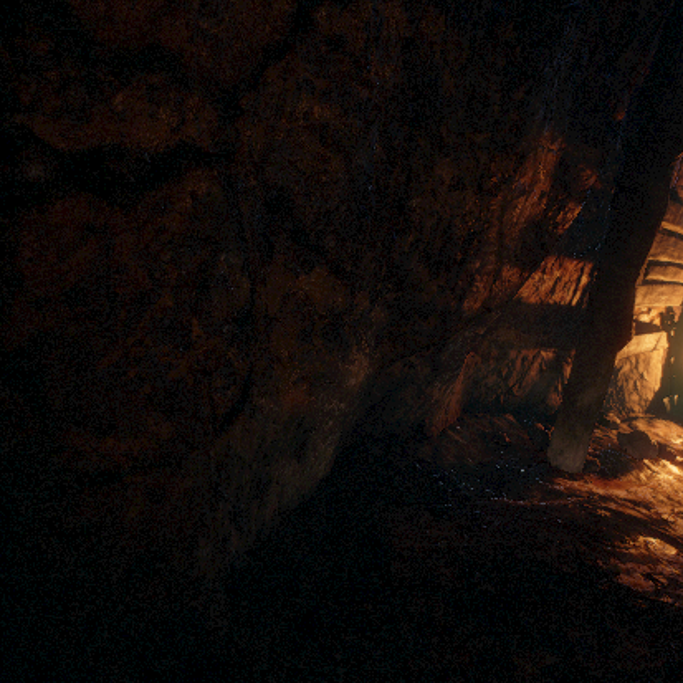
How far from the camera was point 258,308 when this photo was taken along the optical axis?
8.90 ft

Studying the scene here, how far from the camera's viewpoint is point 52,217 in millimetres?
1752

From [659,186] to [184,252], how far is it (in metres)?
3.52

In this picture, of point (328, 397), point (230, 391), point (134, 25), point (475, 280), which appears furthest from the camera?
point (475, 280)

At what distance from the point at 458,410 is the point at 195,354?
345cm

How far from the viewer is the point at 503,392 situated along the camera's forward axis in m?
5.35

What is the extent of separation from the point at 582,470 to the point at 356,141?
11.3 ft

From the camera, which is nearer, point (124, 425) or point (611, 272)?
point (124, 425)

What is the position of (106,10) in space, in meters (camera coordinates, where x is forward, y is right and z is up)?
(1.79, -0.74, 1.04)

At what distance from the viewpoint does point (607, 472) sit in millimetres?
4576

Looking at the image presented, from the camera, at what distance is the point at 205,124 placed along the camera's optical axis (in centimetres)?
217

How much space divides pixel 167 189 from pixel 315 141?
34.0 inches

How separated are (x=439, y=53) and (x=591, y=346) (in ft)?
8.29

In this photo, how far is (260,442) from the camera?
289 cm

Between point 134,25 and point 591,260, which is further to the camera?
point 591,260

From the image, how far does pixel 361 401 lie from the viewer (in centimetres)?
408

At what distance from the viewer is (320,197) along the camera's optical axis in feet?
9.26

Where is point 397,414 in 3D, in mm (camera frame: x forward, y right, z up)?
(4313, 471, -608)

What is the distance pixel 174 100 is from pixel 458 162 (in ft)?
6.55

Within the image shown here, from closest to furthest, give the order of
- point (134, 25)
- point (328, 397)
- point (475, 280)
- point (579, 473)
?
1. point (134, 25)
2. point (328, 397)
3. point (475, 280)
4. point (579, 473)

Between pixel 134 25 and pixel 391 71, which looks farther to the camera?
pixel 391 71

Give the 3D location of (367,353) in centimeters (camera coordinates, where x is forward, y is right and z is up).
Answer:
(383, 20, -9)

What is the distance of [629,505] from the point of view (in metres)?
4.01
